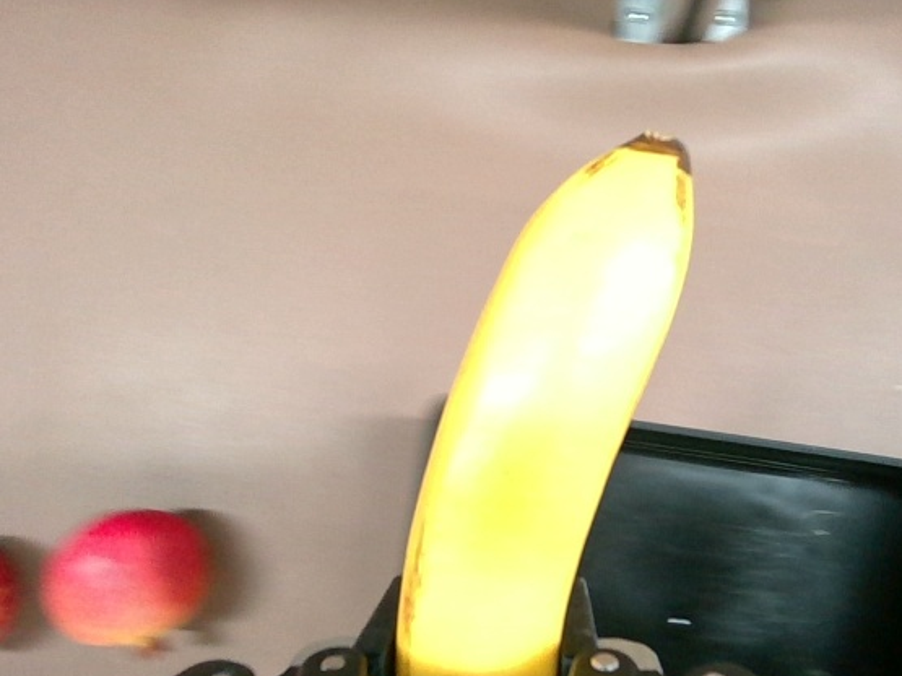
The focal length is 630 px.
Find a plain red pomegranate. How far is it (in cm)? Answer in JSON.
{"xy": [127, 579], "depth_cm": 34.2}
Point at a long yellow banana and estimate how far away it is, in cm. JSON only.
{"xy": [576, 319], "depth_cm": 11.9}
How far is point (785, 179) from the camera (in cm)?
41.6
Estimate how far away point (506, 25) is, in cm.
42.7
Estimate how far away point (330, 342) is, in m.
0.415
